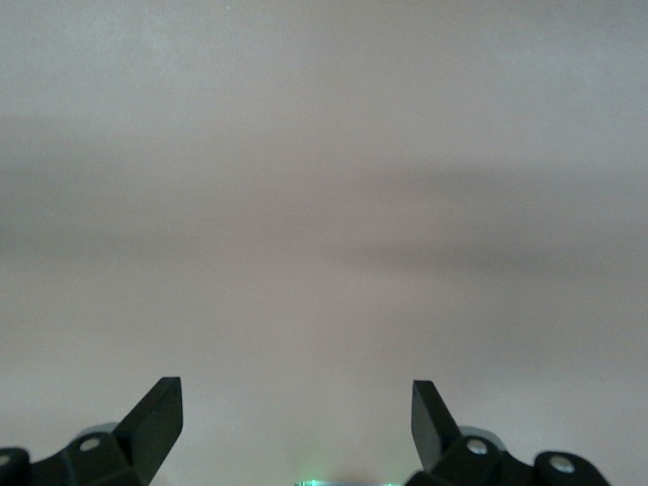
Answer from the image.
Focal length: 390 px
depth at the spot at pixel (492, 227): 51.1 centimetres
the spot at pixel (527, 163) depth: 48.1 centimetres
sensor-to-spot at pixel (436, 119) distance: 46.2 centimetres
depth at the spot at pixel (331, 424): 63.2 centimetres
